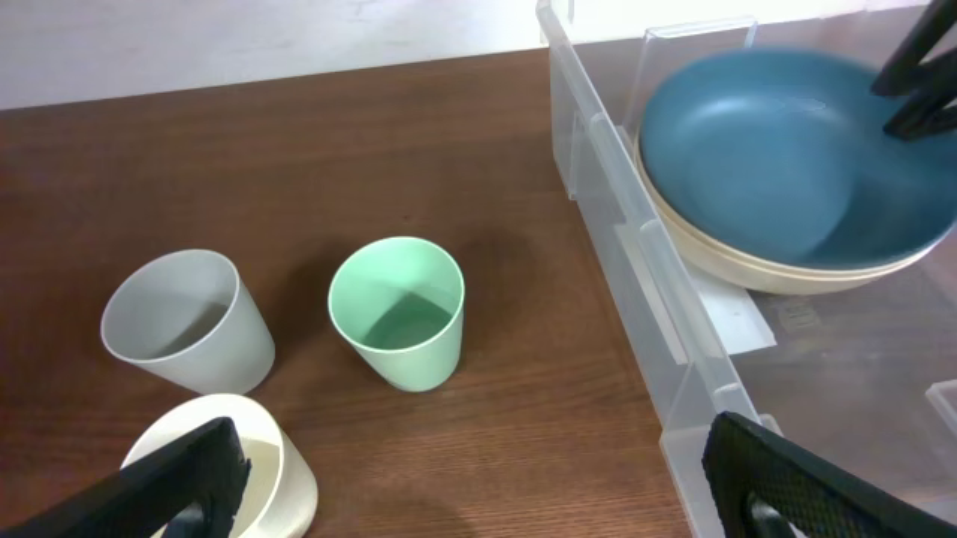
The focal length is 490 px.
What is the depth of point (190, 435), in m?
0.083
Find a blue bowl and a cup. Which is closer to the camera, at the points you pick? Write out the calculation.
Blue bowl: at (775, 165), depth ≈ 38.6 cm
Cup: at (397, 290), depth ≈ 32.6 cm
Depths: 32.6 < 38.6
Closer to the camera: cup
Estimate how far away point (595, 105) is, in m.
0.278
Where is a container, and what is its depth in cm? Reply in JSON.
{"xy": [835, 387], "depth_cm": 30.7}
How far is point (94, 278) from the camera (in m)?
0.401
